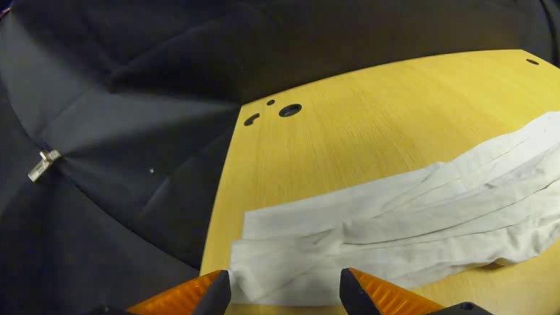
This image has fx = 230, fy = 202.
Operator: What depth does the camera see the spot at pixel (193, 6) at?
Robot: 30.9 centimeters
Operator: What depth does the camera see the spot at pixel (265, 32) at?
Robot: 38.6 centimeters
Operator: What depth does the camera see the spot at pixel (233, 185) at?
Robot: 35.3 centimeters
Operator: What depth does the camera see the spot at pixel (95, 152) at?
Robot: 37.9 centimeters
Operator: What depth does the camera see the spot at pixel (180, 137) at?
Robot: 49.1 centimeters
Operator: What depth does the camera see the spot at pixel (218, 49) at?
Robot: 40.0 centimeters
